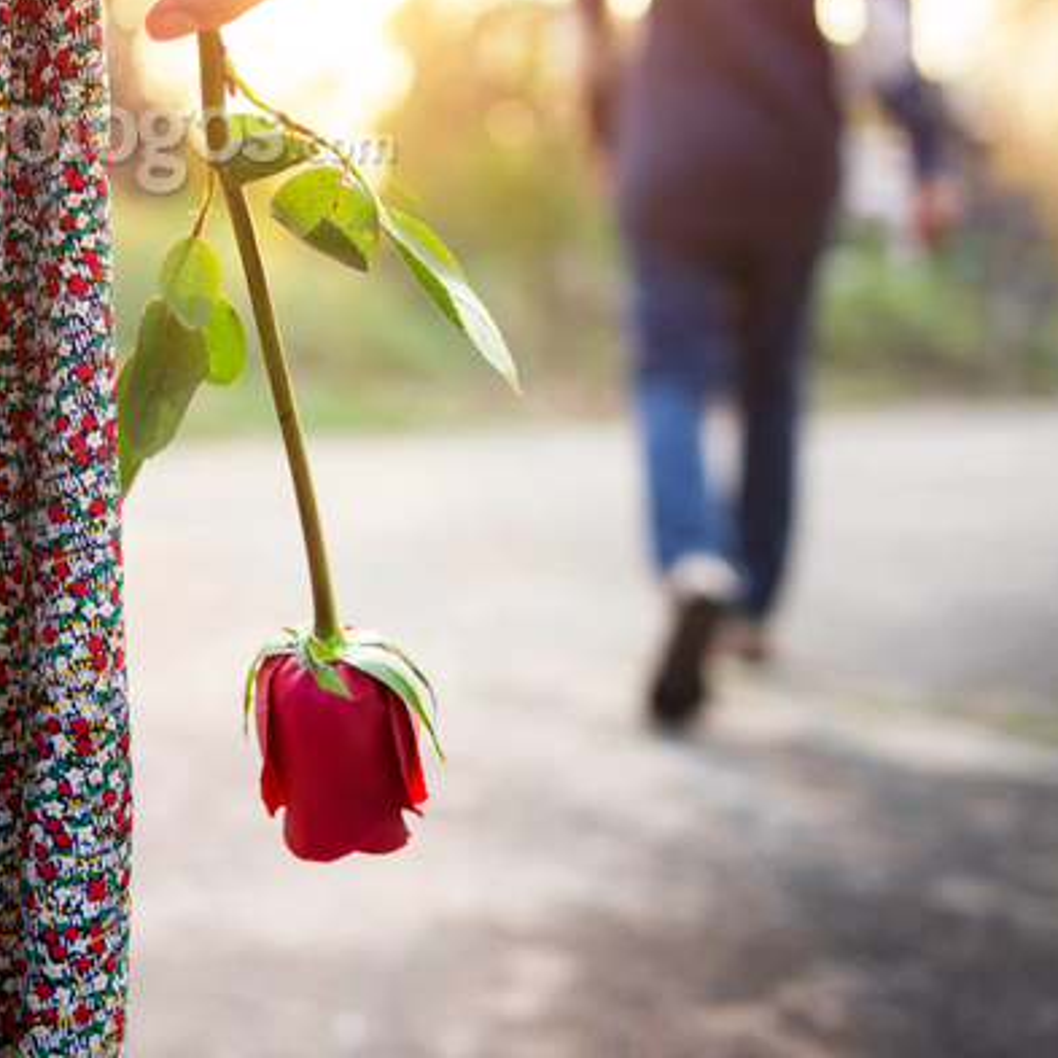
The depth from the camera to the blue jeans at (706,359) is 219cm.
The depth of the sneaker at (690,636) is 205cm.
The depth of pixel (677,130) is 218cm.
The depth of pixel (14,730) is 80cm.
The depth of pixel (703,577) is 205cm.
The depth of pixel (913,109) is 238cm.
